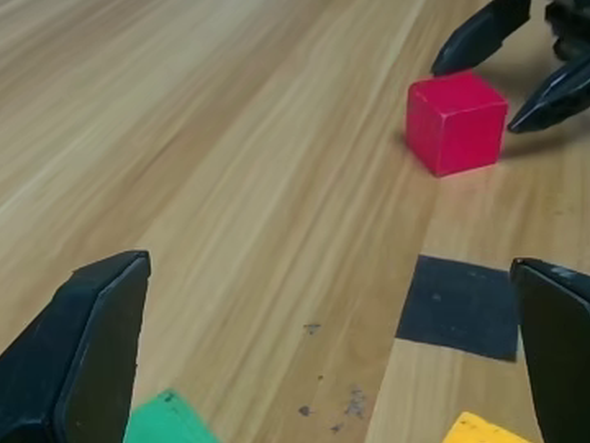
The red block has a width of 2.3 inches.
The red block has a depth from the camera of 13.3 inches.
